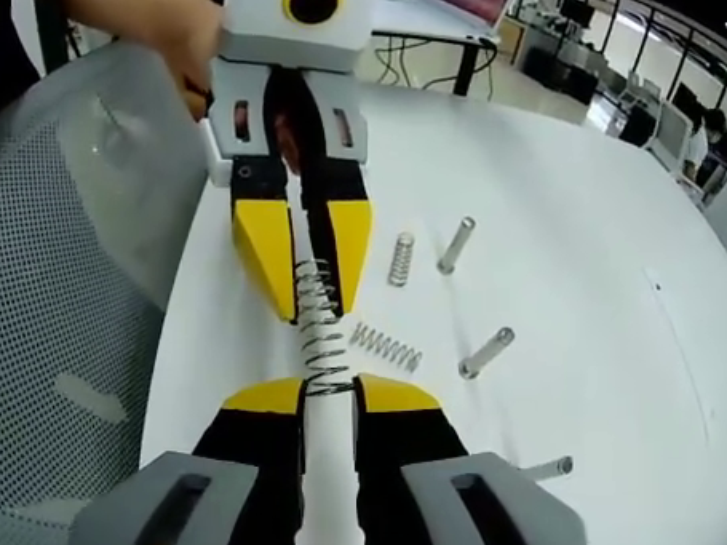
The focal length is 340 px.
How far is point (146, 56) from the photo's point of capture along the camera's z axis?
0.232 meters

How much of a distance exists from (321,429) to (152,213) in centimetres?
22.6

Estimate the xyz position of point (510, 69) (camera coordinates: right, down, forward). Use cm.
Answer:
(218.3, -273.2, 384.7)

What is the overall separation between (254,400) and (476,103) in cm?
69.9

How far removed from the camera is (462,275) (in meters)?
0.304

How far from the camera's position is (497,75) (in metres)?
3.407

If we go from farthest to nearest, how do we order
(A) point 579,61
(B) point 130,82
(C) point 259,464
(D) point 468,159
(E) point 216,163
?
(A) point 579,61, (D) point 468,159, (B) point 130,82, (E) point 216,163, (C) point 259,464

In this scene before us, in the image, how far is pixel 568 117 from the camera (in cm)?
300.0

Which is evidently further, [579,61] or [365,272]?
[579,61]

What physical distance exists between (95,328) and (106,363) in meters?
0.027

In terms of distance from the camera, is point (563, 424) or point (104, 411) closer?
point (104, 411)

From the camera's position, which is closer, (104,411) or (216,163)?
(216,163)

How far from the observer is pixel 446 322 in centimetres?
27.0

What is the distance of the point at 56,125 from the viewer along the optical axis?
15.2cm

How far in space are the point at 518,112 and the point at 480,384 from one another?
63.6 centimetres

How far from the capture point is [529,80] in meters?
3.715

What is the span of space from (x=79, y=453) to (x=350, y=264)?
221 mm

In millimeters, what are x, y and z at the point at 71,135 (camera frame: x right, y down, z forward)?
(-214, -96, 166)

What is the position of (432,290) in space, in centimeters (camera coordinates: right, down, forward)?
(5.9, 1.6, 28.8)

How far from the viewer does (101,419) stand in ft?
0.550

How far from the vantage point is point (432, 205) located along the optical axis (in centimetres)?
36.2

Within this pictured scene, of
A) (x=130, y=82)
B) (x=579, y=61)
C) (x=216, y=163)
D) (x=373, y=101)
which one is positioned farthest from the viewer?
(x=579, y=61)

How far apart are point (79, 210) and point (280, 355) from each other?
0.182 meters
